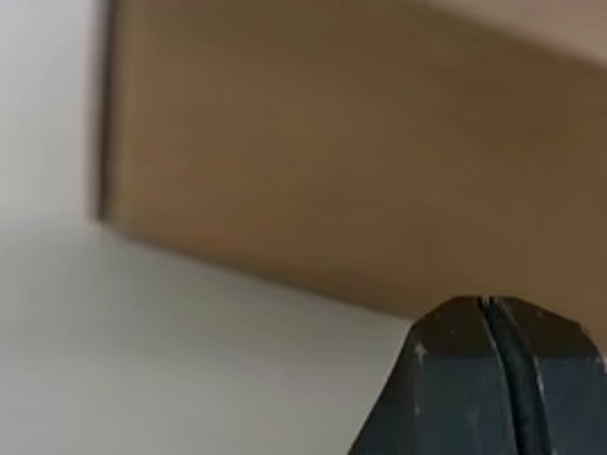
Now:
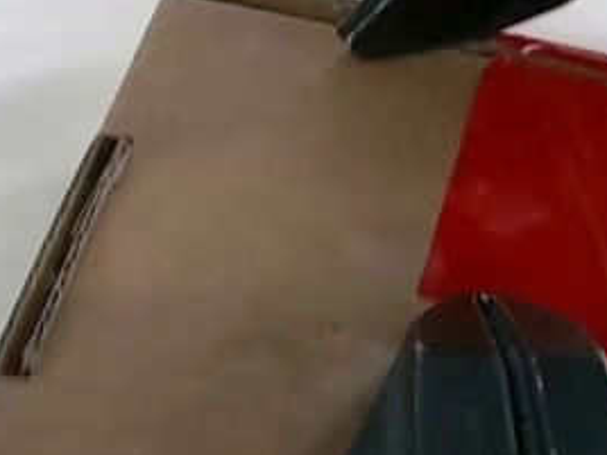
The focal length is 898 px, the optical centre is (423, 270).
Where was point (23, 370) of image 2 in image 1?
moved
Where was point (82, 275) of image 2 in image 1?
moved
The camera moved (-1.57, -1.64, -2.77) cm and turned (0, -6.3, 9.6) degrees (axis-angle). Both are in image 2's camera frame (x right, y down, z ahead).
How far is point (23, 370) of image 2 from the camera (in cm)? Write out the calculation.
Same point in image 1: it moved, so can't triangulate
Estimated depth ≈ 9.2 cm
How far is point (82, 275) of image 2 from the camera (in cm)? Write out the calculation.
Same point in image 1: it moved, so can't triangulate
Estimated depth ≈ 9.9 cm
